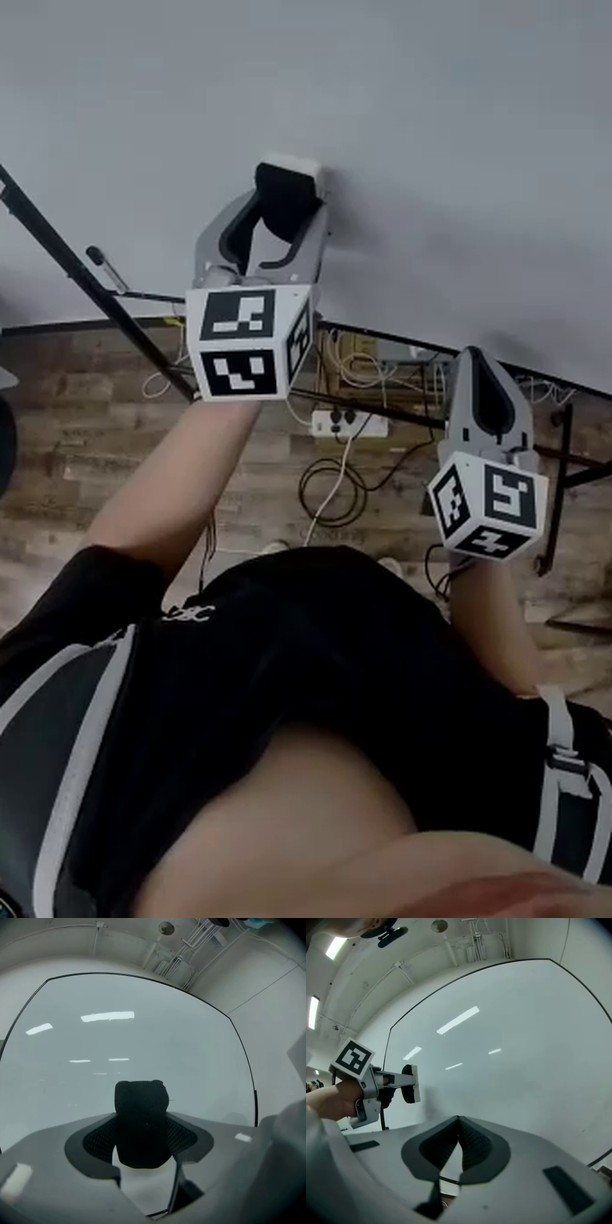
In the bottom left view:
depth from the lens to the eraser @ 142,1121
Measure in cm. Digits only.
8.5

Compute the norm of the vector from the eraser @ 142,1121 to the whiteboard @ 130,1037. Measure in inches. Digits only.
6.8

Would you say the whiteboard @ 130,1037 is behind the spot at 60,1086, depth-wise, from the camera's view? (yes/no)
yes

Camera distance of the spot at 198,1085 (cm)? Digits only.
22.8

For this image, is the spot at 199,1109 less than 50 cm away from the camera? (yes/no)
yes

